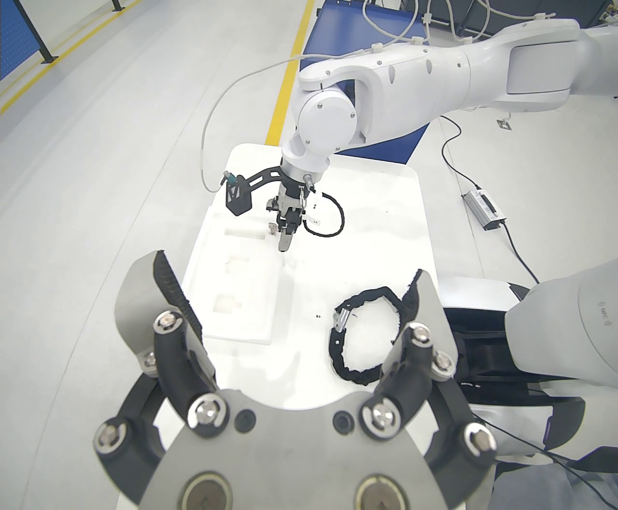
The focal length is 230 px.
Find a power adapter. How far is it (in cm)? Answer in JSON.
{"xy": [490, 217], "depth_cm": 138.2}
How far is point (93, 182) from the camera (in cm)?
140.1
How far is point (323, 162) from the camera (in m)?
0.338
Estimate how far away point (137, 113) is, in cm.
172.7
